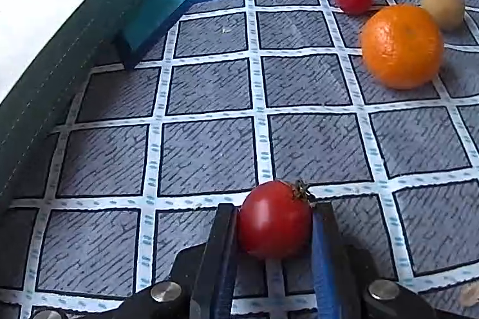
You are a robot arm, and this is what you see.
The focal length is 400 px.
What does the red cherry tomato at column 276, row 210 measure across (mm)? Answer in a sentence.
A grasp on the red cherry tomato at column 276, row 210 requires a jaw opening of about 21 millimeters.
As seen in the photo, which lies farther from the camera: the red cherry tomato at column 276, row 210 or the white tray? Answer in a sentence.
Comparing the red cherry tomato at column 276, row 210 with the white tray, the object at greater depth is the white tray.
